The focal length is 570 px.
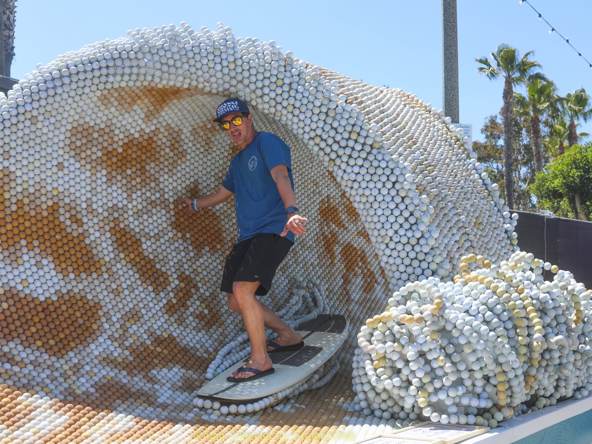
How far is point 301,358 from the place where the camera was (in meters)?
2.95

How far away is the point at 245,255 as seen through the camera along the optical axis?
281cm

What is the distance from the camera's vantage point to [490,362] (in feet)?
7.83

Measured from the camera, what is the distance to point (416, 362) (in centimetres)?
239

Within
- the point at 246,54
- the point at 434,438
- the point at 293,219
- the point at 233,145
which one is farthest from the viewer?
the point at 233,145

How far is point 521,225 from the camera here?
5.49 m

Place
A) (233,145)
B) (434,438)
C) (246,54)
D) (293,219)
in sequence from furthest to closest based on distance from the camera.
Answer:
1. (233,145)
2. (246,54)
3. (293,219)
4. (434,438)

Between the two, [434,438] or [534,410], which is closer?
[434,438]

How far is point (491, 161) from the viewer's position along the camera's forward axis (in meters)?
24.0

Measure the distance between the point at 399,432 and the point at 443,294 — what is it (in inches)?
26.0

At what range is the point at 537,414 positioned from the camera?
8.55ft

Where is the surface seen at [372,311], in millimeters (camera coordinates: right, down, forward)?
(512, 601, 3828)

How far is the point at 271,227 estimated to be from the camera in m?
2.85

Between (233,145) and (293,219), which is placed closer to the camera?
(293,219)

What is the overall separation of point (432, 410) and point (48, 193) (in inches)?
83.8

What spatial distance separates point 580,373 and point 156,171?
8.20 feet

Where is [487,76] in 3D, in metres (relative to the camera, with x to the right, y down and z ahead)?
(5.73, -4.36, 17.14)

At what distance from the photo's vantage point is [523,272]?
2927 mm

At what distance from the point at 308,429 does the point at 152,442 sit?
66 centimetres

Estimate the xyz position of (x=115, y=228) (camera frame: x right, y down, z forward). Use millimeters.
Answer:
(-1011, 39, 3137)

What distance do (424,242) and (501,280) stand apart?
1.38 feet

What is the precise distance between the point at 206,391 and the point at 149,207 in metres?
1.16

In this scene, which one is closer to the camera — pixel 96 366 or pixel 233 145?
pixel 96 366
